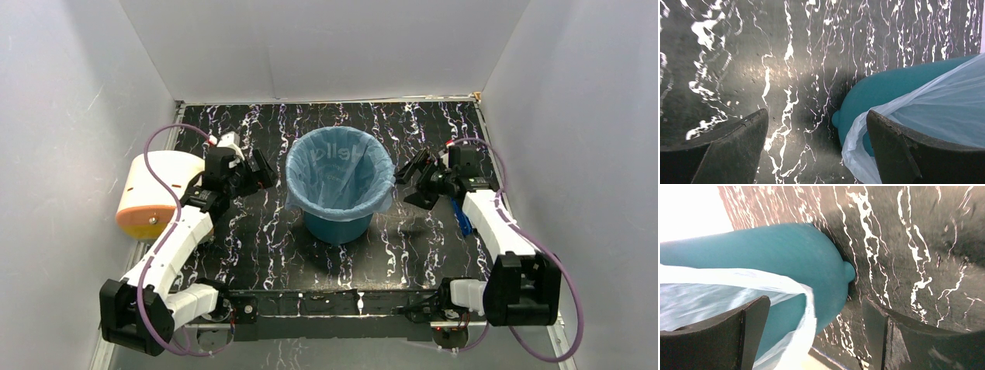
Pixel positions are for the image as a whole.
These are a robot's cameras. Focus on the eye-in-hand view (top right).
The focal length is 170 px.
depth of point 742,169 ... 9.9 centimetres
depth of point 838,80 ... 33.7 centimetres
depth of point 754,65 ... 26.5 centimetres
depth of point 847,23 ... 34.1 centimetres
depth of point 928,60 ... 46.8 centimetres
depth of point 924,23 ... 45.5 centimetres
